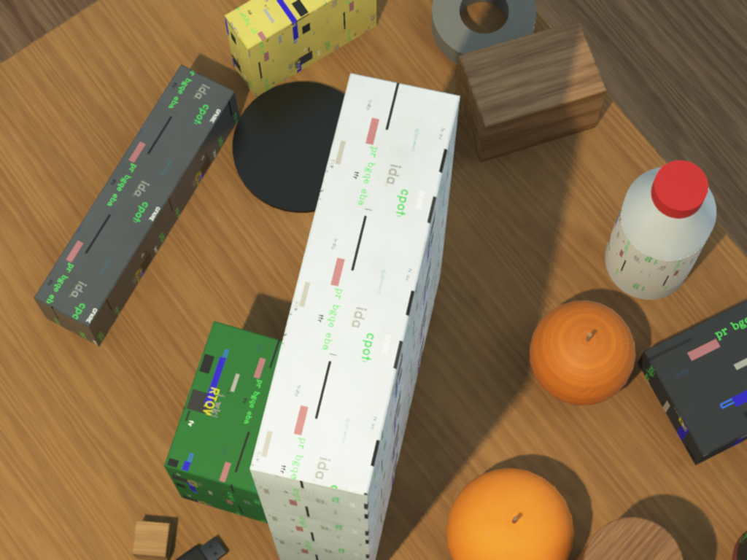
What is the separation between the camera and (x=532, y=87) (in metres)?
1.076

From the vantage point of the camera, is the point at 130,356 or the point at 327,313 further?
the point at 130,356

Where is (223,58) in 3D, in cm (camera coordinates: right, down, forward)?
(-9.7, -14.4, 114.8)

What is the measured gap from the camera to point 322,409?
79.2cm

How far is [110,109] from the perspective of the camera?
1137 mm

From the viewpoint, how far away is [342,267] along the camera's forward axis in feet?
2.667

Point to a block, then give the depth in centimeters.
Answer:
[529,90], 107.5 centimeters

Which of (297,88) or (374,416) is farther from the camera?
(297,88)

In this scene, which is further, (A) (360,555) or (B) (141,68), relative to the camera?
(B) (141,68)

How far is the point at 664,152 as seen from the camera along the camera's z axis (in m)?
2.005

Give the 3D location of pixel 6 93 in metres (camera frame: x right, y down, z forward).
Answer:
(-0.236, -0.120, 1.140)

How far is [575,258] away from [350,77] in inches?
12.12

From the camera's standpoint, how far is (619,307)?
43.11 inches

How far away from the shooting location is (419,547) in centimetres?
104.9

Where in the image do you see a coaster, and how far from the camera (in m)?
(287, 144), 1.125 m

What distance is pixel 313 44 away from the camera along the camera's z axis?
1121 millimetres

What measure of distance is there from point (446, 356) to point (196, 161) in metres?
0.196

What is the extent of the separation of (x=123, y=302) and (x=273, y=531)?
0.724 feet

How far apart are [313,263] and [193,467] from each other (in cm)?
20.4
